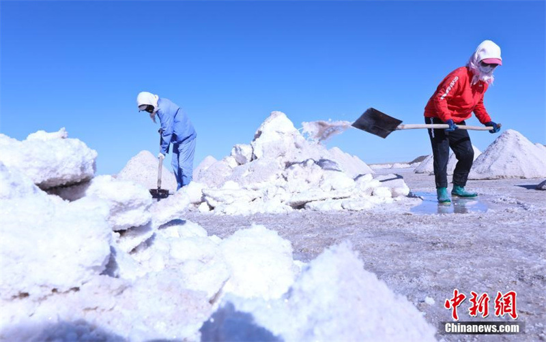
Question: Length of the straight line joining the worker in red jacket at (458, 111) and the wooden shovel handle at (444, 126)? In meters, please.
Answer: 0.26 metres

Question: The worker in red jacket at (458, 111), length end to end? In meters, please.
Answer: 1.56 metres

